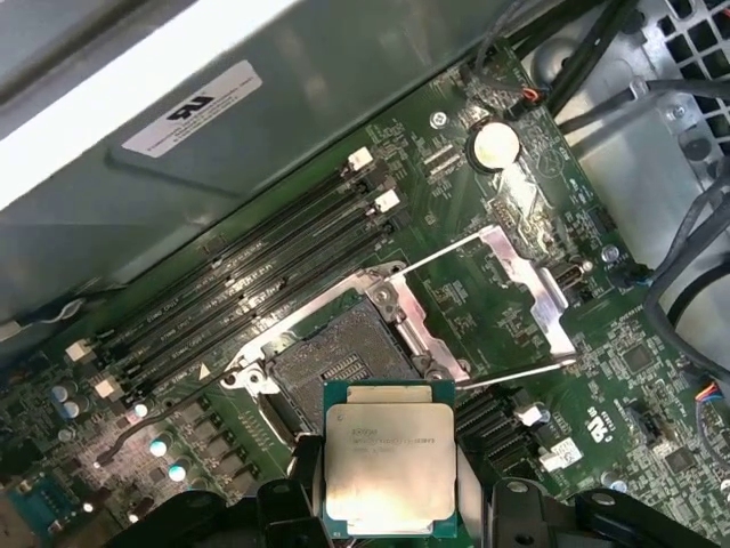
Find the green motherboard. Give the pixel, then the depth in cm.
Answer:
(639, 378), 21.8 cm

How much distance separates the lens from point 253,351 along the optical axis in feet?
0.69

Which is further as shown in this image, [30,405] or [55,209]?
[30,405]

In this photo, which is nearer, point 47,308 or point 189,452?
point 47,308

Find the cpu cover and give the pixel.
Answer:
(535,287)

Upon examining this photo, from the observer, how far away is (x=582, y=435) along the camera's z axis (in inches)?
8.69

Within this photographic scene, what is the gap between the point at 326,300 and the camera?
20.9 centimetres

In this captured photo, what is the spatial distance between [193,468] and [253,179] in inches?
5.61

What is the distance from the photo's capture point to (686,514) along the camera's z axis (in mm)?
227

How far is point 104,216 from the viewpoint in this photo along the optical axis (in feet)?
0.39

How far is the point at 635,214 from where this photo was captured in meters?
0.22

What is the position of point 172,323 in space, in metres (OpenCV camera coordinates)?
(-0.088, 0.021, 0.209)

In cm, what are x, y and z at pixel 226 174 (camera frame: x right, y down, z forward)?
(-4.5, -3.5, 15.0)

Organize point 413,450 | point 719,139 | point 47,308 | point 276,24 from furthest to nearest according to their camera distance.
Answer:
point 719,139 > point 47,308 > point 413,450 > point 276,24

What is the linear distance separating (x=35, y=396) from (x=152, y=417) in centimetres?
5.6

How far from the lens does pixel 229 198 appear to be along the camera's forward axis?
18.3 centimetres

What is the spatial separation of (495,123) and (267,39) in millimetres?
138

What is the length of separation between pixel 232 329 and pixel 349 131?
0.341ft

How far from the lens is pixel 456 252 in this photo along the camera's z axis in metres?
0.21
